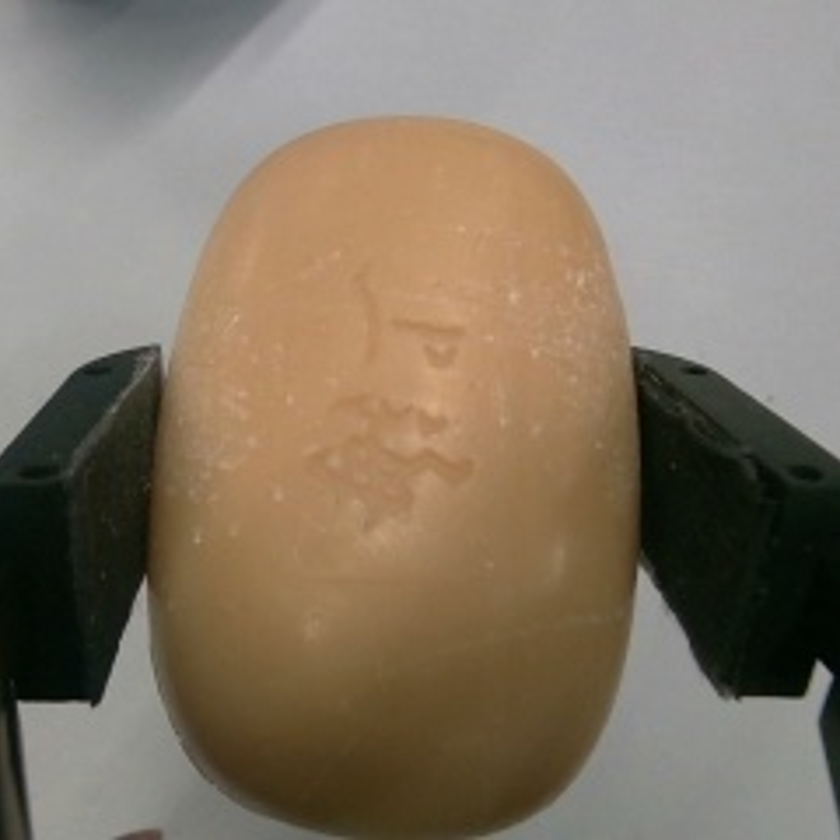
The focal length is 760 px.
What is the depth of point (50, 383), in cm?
18.9
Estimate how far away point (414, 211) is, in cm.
8.6
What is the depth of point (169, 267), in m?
0.196
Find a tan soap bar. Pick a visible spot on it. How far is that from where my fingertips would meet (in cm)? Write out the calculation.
Where the fingertips would meet: at (373, 387), depth ≈ 10.8 cm
Tan soap bar: at (393, 558), depth ≈ 7.3 cm
Ahead = object depth − fingertip depth = 7.3 − 10.8 = -3.5 cm
Right of the fingertips ≈ 0.0 cm
Down from the fingertips ≈ 1.8 cm
Straight-line distance = √(ahead² + right² + down²) = √((-3.5)² + 0.0² + 1.8²) = 3.9 cm
